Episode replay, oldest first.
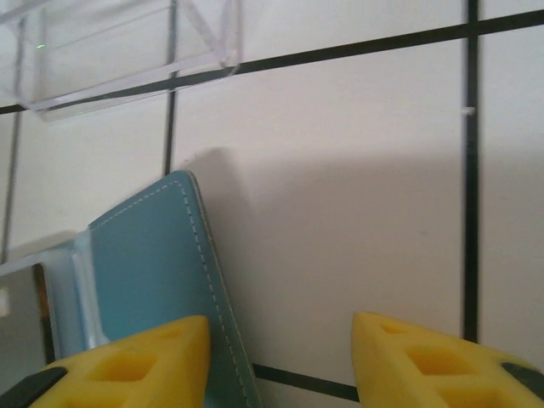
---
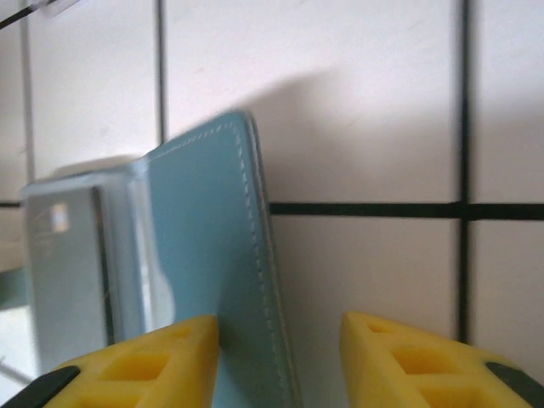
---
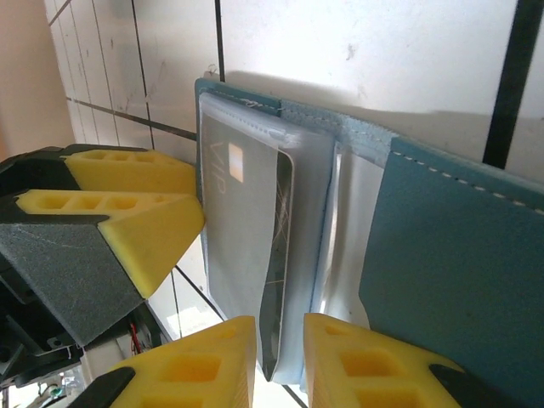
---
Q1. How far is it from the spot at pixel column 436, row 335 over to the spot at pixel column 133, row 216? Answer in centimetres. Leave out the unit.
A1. 9.8

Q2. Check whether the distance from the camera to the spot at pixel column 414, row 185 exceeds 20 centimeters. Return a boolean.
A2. False

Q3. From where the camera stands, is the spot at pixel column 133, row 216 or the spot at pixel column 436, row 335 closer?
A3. spot at pixel column 436, row 335

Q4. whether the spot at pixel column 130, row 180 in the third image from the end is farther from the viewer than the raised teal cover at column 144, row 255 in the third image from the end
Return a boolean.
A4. True

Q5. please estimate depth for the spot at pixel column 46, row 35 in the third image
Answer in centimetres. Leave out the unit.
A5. 53.0

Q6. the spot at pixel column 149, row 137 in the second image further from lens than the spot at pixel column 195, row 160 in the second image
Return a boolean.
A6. True

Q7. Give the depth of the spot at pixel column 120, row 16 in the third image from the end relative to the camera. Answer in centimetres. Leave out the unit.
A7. 14.2

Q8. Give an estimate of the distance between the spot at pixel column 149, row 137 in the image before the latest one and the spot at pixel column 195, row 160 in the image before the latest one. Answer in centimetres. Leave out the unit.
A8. 4.3

